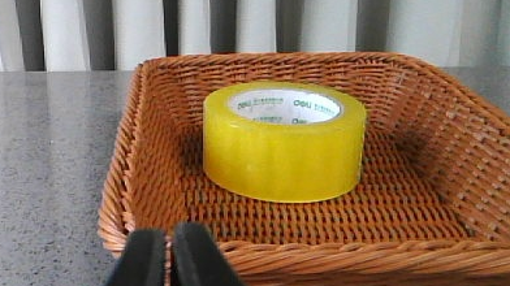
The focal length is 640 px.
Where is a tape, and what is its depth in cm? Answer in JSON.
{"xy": [284, 143], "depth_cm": 39.8}
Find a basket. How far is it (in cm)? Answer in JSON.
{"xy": [457, 248], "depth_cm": 25.7}
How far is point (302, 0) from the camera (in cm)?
77.4
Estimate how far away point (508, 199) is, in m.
0.359
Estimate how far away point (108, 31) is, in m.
0.806
